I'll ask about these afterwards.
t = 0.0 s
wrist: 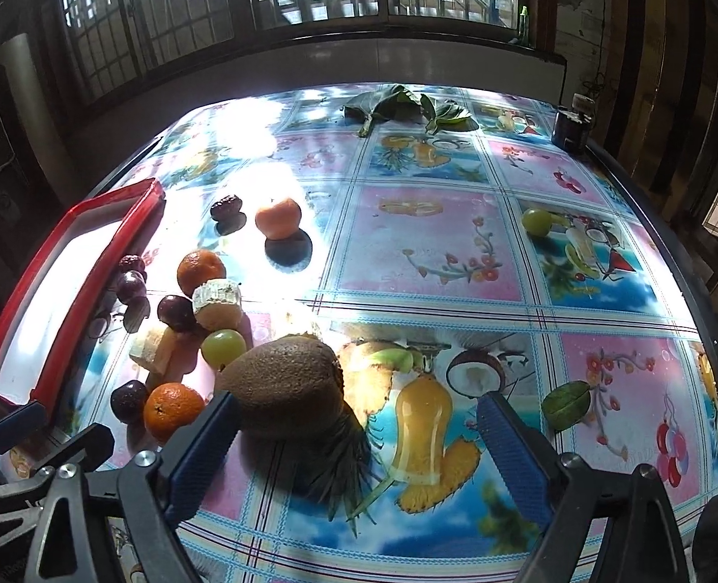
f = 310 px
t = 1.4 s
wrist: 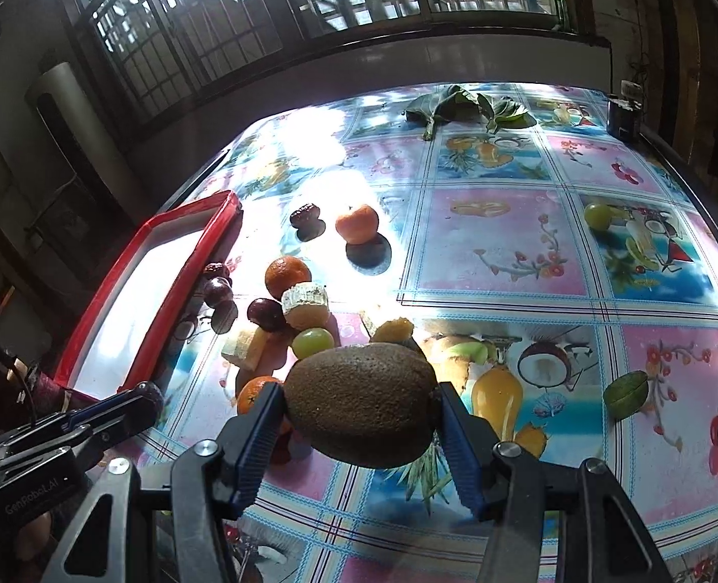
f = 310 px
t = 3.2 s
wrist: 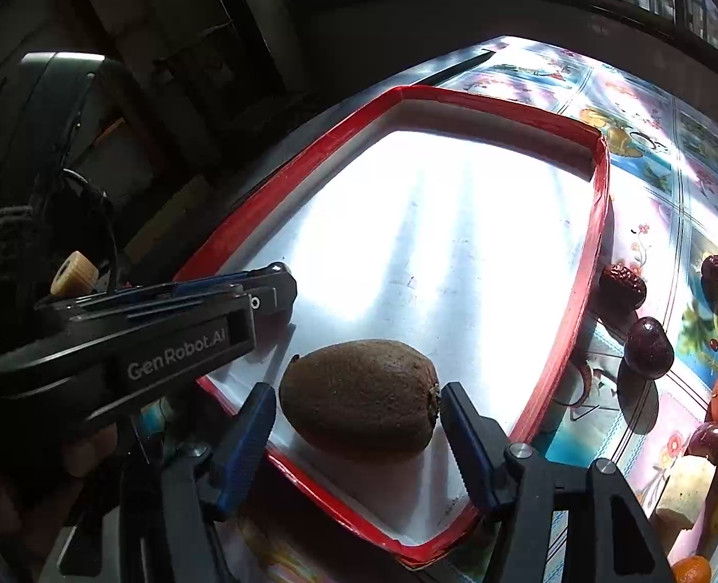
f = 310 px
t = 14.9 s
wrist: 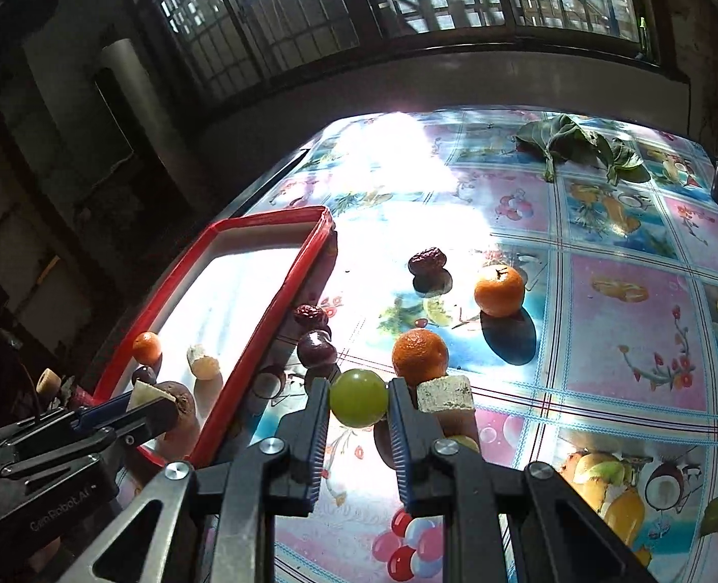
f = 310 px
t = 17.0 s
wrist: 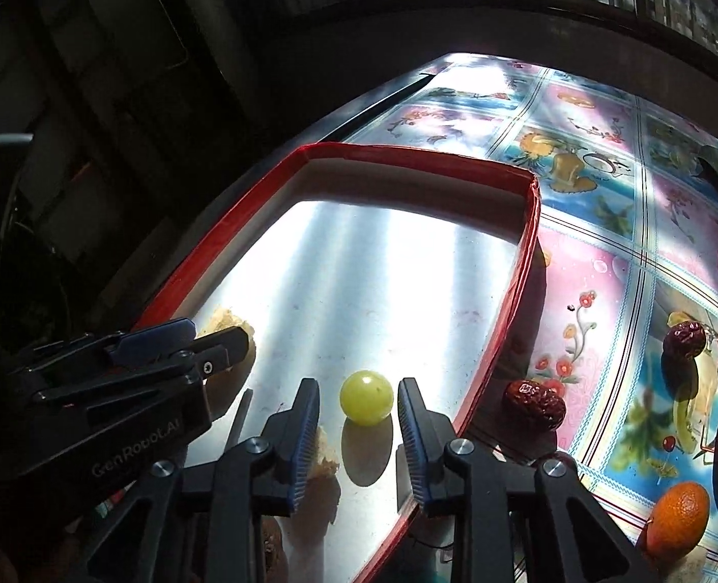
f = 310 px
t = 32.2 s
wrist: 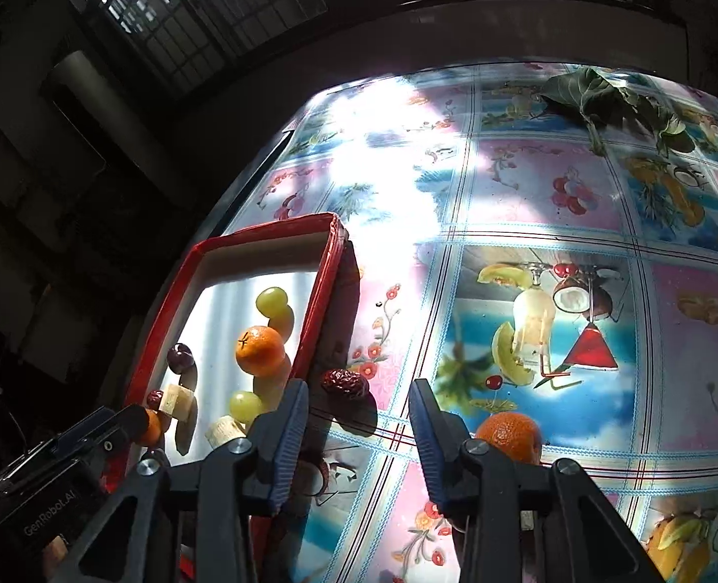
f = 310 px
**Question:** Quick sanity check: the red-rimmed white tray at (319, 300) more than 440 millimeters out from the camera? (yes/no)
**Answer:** No.

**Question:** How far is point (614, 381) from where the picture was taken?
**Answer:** I'd estimate 124 millimeters.

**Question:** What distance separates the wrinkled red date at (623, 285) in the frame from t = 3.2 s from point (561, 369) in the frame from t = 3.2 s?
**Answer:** They're about 72 millimeters apart.

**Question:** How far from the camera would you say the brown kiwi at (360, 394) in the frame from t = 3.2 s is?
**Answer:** Roughly 97 millimeters from the viewpoint.

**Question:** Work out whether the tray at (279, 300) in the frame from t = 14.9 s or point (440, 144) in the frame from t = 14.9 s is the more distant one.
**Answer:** Point (440, 144) in the frame from t = 14.9 s is the farther one.

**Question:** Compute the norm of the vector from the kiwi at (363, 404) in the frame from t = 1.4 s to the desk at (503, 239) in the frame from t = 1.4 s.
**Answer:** I'd say 188 millimeters.

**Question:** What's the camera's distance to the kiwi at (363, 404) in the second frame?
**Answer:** Its depth is about 94 millimeters.

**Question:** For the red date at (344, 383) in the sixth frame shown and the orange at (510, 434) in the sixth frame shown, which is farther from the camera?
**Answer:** It would be the red date.

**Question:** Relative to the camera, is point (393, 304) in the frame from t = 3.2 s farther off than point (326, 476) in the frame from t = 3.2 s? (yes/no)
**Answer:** Yes.

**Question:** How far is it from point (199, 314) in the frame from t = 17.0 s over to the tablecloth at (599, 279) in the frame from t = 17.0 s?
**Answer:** Best guess: 265 millimeters.

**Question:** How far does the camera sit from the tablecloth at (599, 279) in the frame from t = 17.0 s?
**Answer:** Around 144 millimeters.

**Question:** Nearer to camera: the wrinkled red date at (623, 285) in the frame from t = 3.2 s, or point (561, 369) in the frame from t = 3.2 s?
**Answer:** Closer: point (561, 369) in the frame from t = 3.2 s

